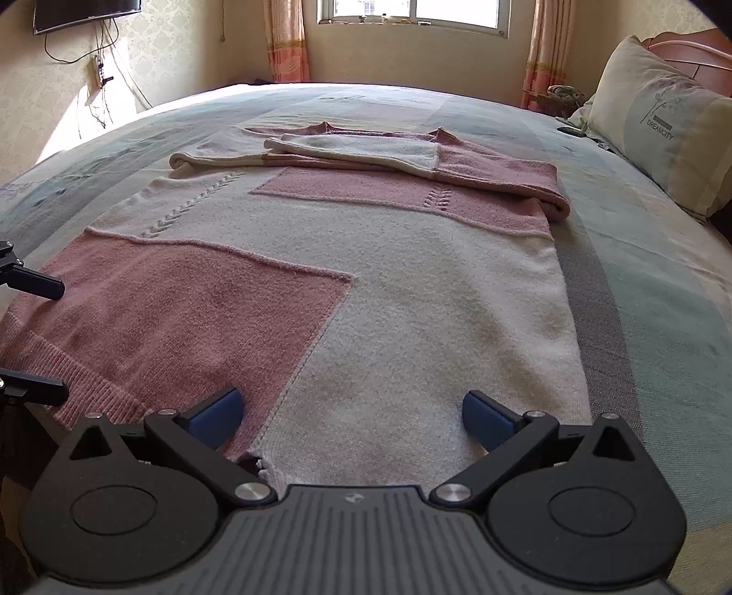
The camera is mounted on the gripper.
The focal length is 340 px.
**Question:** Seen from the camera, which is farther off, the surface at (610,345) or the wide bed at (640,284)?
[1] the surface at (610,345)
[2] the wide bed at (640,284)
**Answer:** [2]

